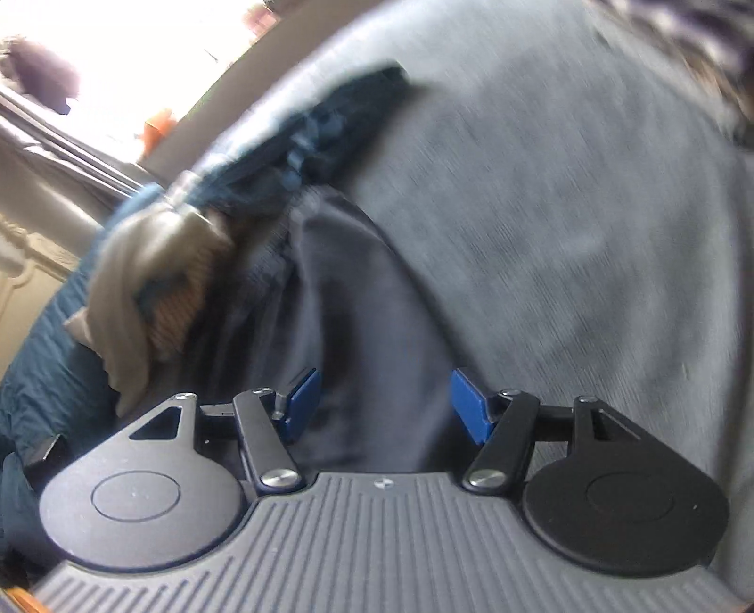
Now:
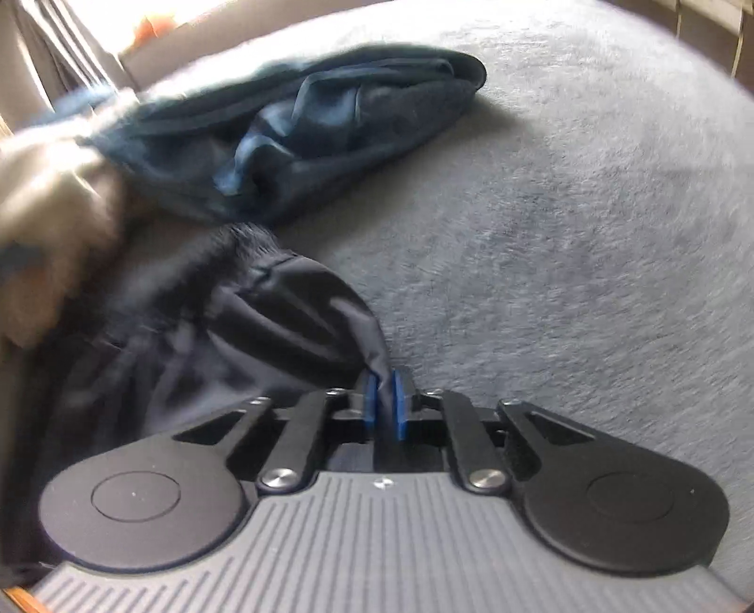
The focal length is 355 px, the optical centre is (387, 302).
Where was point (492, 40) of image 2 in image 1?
[408, 39]
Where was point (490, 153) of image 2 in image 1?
[419, 109]
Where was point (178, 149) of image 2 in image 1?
[251, 182]
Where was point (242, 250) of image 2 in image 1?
[313, 195]
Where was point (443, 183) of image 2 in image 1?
[400, 134]
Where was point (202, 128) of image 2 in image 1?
[262, 164]
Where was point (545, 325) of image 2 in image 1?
[457, 165]
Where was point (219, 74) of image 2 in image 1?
[243, 139]
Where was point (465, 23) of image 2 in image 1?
[393, 33]
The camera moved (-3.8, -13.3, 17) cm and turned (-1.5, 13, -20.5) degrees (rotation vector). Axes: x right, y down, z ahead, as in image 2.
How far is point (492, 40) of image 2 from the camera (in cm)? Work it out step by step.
In image 1: (408, 39)
Lens distortion: too large to triangulate
Depth by eye ≈ 34.4 cm
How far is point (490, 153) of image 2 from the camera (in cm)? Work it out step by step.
In image 1: (419, 109)
Lens distortion: too large to triangulate
Depth by eye ≈ 22.7 cm
